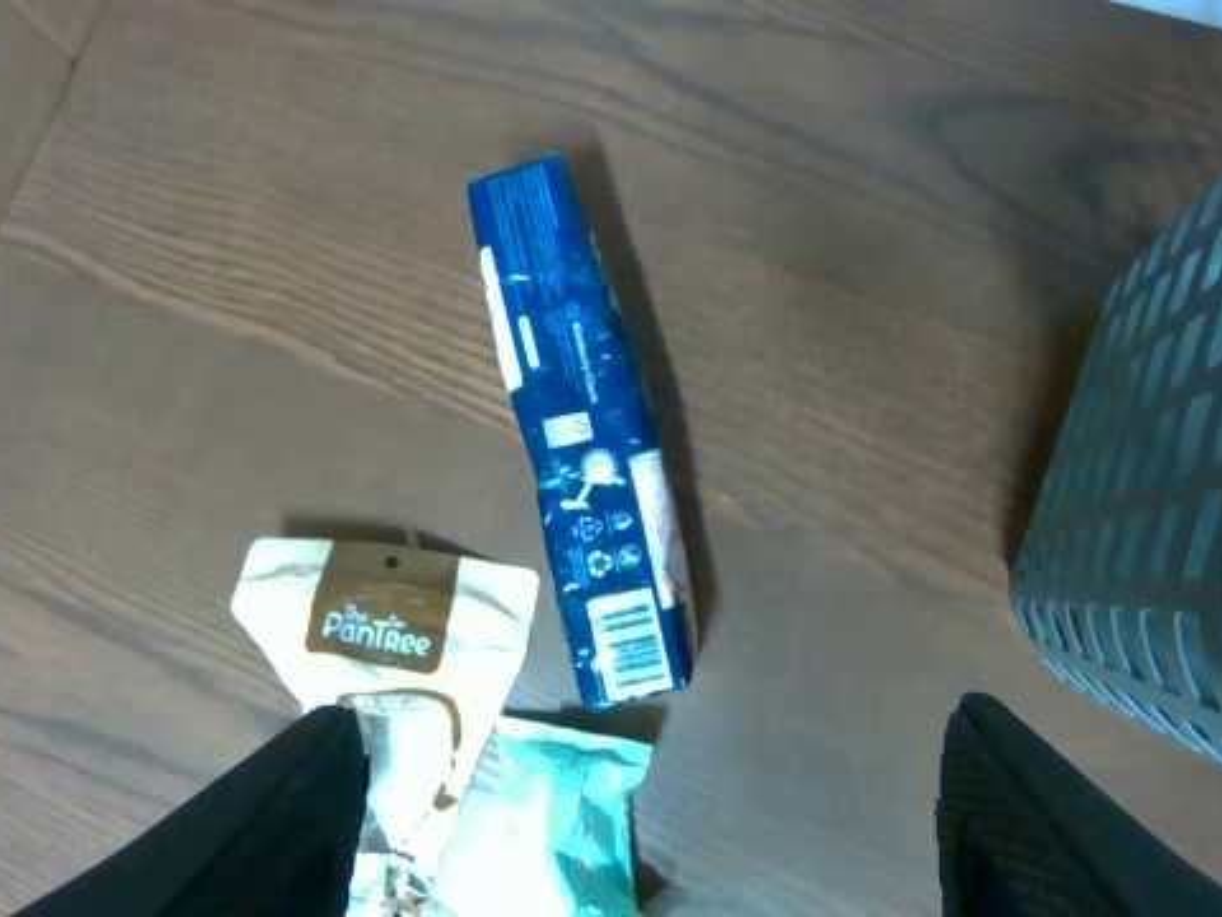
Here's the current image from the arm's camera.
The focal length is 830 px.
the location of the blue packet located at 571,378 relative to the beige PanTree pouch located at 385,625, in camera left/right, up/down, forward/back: 96 millimeters to the right, 124 millimeters up and 22 millimeters back
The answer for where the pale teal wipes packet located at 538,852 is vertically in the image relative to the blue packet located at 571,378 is down.
